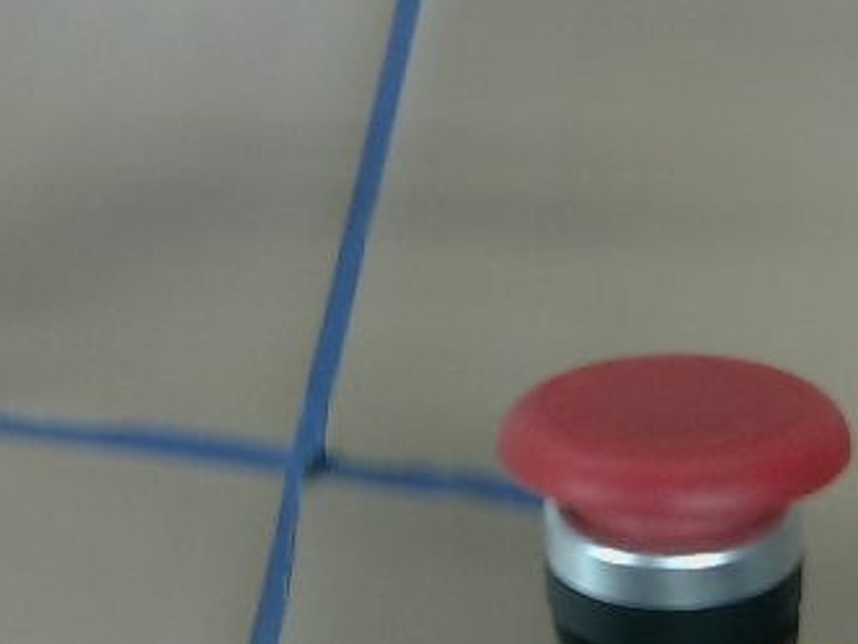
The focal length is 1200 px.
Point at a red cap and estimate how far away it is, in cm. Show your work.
Location: (665, 451)
Edges: (509, 469), (849, 436)
Span in pixels = √((849 − 509)² + (469 − 436)²) = 342 px
Real span ≈ 3.7 cm
Distance from the camera = focal length × real span / span in pixels = 1200 × 3.7 / 342 = 13.0 cm
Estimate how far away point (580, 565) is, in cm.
13.1
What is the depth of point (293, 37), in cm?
46.9
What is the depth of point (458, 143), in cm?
44.0
